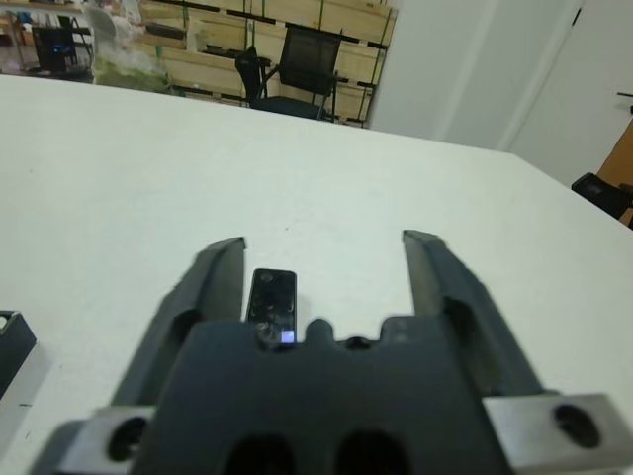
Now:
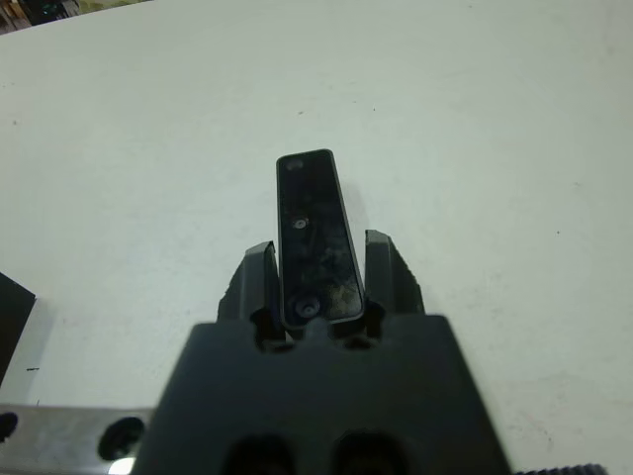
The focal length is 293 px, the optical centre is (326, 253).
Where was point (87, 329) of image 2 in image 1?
[81, 378]
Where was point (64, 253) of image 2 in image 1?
[68, 307]
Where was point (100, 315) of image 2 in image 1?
[94, 368]
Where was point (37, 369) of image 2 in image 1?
[30, 406]
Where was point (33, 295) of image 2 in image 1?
[35, 338]
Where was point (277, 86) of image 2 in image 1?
[270, 204]
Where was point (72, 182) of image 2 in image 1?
[83, 244]
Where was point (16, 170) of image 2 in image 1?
[28, 219]
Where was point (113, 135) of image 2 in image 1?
[126, 211]
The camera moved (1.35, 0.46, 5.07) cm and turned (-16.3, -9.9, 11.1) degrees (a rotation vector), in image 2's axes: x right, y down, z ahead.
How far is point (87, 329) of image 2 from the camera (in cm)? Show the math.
Match in image 1: (81, 378)
Lens distortion: small
With the camera's turn undone = (81, 378) rotated by (16.3, 9.9, -11.1) degrees = (188, 312)
Parallax in x = 188 - 87 = 101 px
Pixels from centre = 188 - 326 = -138 px
Depth = (focal length * move right - pixels from centre * move ahead) / parallax = (293 * 1.35 - (-138) * 5.07) / 101 = (395.55 - (-699.66)) / 101 = 1095.21 / 101 = 10.8 cm
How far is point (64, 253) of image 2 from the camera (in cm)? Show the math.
Match in image 1: (68, 307)
Lens distortion: small
With the camera's turn undone = (68, 307) rotated by (16.3, 9.9, -11.1) degrees = (157, 259)
Parallax in x = 157 - 64 = 93 px
Pixels from centre = 157 - 326 = -169 px
Depth = (focal length * move right - pixels from centre * move ahead) / parallax = (293 * 1.35 - (-169) * 5.07) / 93 = (395.55 - (-856.83)) / 93 = 1252.38 / 93 = 13.5 cm
